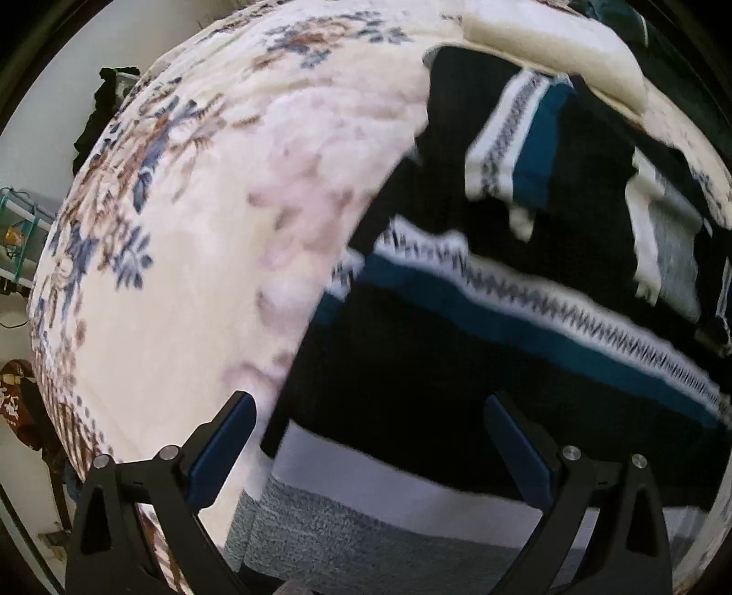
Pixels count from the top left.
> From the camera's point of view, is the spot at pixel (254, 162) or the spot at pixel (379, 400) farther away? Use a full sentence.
From the camera's viewpoint, the farther of the spot at pixel (379, 400) and the spot at pixel (254, 162) is the spot at pixel (254, 162).
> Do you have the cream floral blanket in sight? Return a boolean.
true
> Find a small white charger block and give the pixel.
I can't spot any small white charger block.
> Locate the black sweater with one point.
(412, 375)
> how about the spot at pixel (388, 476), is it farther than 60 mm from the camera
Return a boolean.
true
